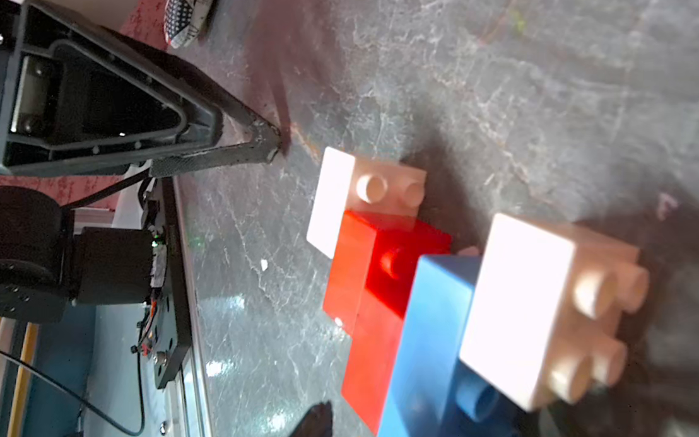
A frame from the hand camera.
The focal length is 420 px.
From where this photo was taken, how far away is the spot at pixel (536, 273)?

7.8 centimeters

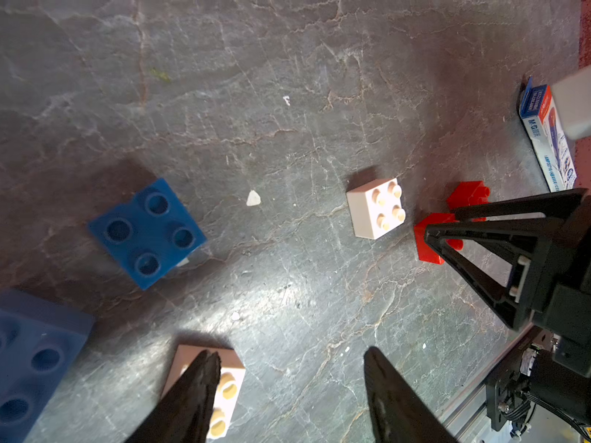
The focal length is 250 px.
From where this photo was taken, how far away is the spot at pixel (322, 237)?

17.0 centimeters

